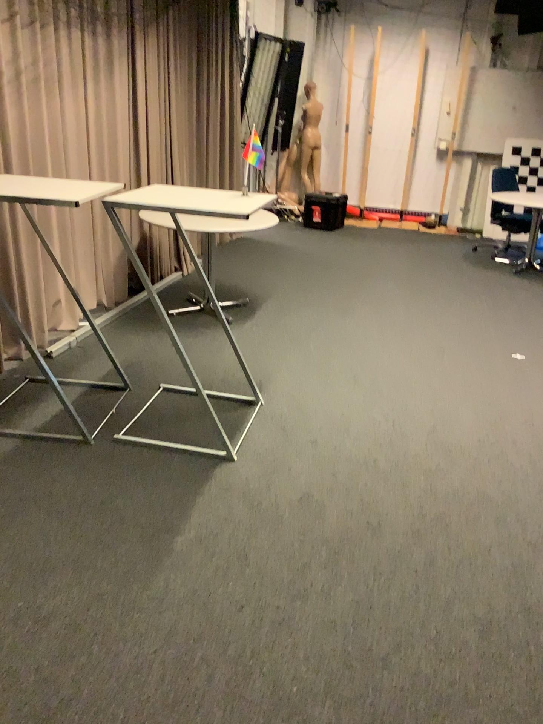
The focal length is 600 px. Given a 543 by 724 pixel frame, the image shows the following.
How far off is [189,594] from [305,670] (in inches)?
17.7

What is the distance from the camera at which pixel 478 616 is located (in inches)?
76.3

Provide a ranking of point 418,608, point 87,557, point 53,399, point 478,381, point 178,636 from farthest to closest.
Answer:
1. point 478,381
2. point 53,399
3. point 87,557
4. point 418,608
5. point 178,636

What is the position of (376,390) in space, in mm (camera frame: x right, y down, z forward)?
(608, 208, 3459)

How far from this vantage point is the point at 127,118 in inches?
169

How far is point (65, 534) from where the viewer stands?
2188mm

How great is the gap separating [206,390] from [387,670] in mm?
1806

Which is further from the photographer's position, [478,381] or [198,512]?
[478,381]

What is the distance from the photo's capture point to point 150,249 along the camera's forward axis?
4.70 meters

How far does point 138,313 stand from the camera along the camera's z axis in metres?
4.35

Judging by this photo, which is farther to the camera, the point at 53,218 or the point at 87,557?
the point at 53,218

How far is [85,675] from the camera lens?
5.43 feet

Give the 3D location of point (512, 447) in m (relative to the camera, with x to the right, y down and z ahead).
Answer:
(1.19, 0.46, 2.96)

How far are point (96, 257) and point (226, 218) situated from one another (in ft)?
3.13

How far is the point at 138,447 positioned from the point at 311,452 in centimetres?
80

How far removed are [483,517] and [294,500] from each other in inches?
30.1

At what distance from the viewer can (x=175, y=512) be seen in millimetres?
2346

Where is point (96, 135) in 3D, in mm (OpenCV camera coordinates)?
(-1142, -1430, 3939)

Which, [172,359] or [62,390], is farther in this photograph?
[172,359]

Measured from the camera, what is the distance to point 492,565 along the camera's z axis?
2.16m

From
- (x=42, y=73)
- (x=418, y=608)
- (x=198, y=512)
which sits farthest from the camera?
(x=42, y=73)

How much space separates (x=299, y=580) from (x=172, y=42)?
13.9 ft

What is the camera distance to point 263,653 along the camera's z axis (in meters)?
1.76
